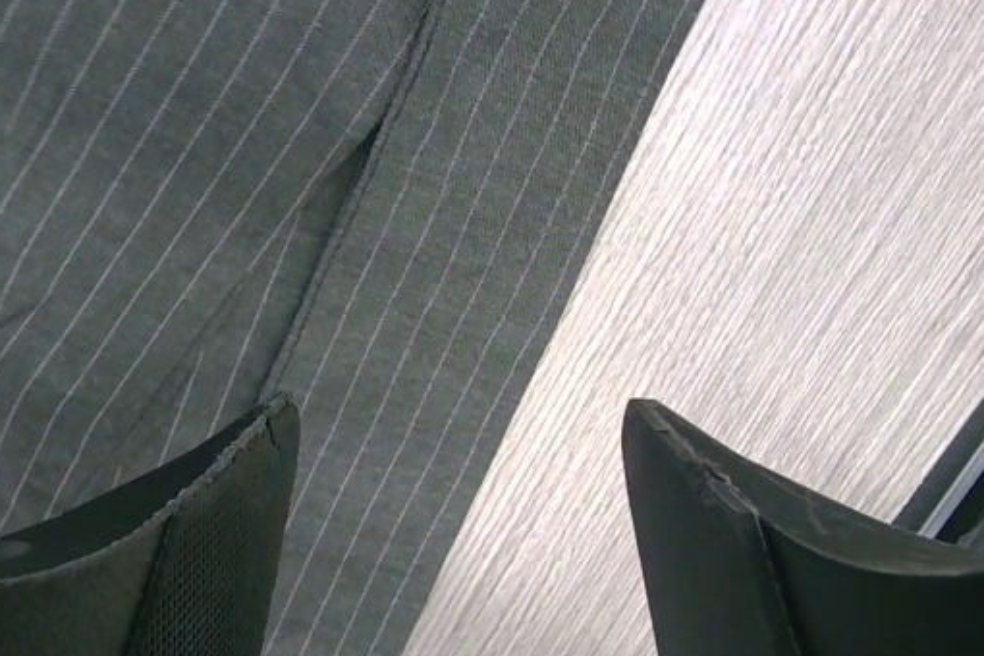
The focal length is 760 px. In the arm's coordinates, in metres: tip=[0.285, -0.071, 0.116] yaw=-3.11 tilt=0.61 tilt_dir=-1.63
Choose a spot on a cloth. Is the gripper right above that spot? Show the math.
Cloth: at (236, 126)
Going straight down, the gripper lands at: (450, 295)
Offset right in the picture ≈ -0.062 m
Offset up in the picture ≈ 0.053 m
Picture right, in the arm's axes = (cos(yaw), sin(yaw)) = (cos(-3.11), sin(-3.11)) = (-1.000, -0.032)
Picture up, in the arm's axes = (-sin(yaw), cos(yaw)) = (0.032, -1.000)
Move = offset right · picture right + offset up · picture up = -0.062 · (-1.000, -0.032) + 0.053 · (0.032, -1.000) = (0.064, -0.051) m
Goal = tip + move = (0.285, -0.071) + (0.064, -0.051) = (0.349, -0.122) m
Distance to move = √(0.064² + (-0.051)²) = 0.082 m
Lined up (within 0.02 m)? 0.082 ≥ 0.02, so no
